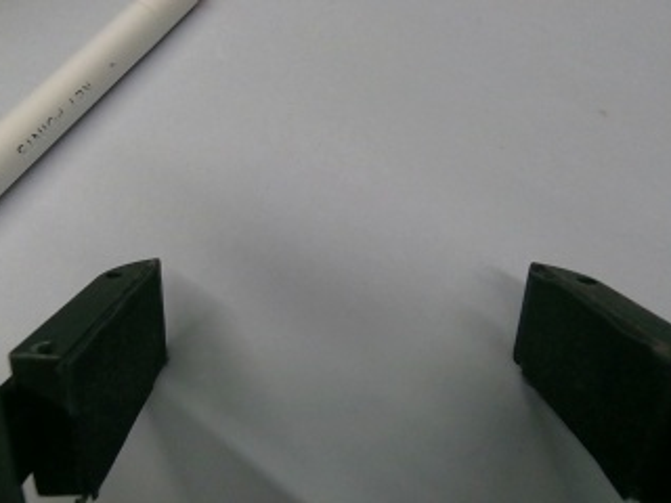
Operator: From where this photo was taken, how far away is the white stick at (9, 135)? Roughly is fine.
Robot: 113 mm
Operator: Is the spot at (128, 181) out past 200 mm from the camera? Yes or no?
Robot: no
Operator: Estimate the camera's range to the white table sheet at (397, 147). Roughly is fine.
Robot: 133 mm
Operator: Is the spot at (19, 68) at less than 200 mm from the camera? Yes or no?
Robot: yes
Operator: camera to the spot at (638, 145) distance pls
Roughly is fine.
Robot: 141 mm
